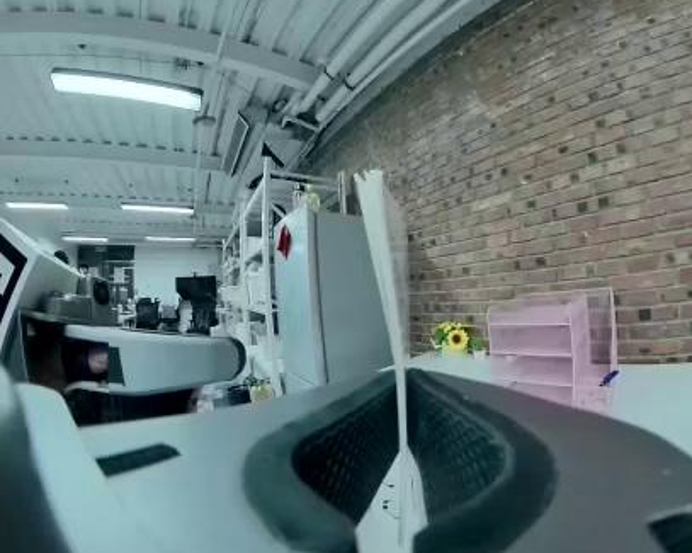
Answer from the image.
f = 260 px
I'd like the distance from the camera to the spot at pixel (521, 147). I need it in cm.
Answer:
80.6
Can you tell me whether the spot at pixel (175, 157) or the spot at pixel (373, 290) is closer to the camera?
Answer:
spot at pixel (373, 290)
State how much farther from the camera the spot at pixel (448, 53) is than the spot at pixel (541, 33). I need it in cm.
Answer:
44.7
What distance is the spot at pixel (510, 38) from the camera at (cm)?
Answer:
73.3
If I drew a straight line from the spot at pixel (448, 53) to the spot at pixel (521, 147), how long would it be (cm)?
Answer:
79.6
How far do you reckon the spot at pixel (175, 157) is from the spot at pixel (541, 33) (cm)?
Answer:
374.2
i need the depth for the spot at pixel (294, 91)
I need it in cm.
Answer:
201.1
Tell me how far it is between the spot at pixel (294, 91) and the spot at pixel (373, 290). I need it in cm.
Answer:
196.1
